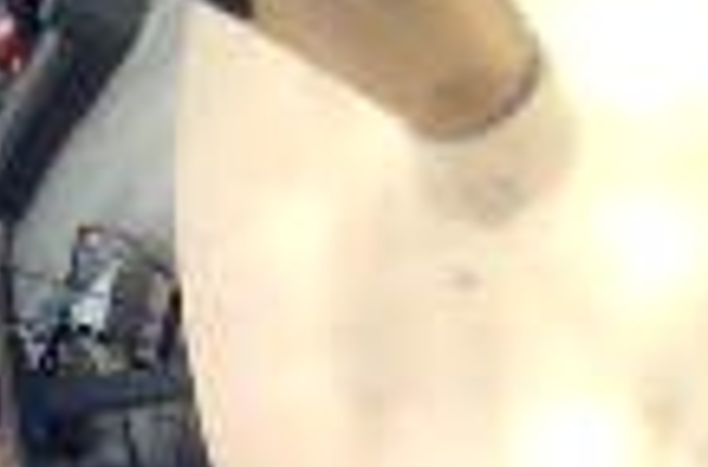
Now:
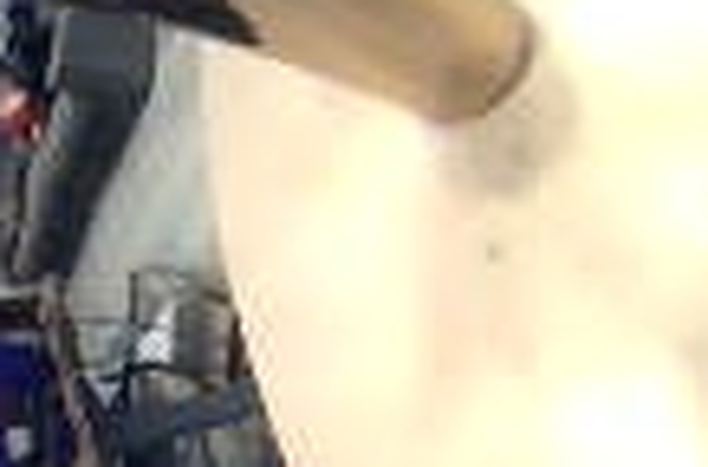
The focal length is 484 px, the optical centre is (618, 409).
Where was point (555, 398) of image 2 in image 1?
[508, 442]
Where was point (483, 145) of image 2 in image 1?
[467, 166]
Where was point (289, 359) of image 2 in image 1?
[235, 356]
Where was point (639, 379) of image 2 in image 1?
[599, 433]
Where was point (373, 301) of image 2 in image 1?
[326, 310]
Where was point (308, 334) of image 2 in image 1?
[251, 333]
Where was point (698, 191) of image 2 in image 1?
[684, 251]
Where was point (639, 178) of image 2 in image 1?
[626, 228]
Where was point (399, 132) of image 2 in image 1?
[382, 138]
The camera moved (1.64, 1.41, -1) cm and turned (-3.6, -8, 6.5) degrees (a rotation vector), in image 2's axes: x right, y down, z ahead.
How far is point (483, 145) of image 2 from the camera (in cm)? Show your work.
In image 1: (467, 166)
Lens distortion: too large to triangulate
Estimated depth ≈ 29.3 cm
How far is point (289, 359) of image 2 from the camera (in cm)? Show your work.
In image 1: (235, 356)
Lens distortion: too large to triangulate
Estimated depth ≈ 38.0 cm
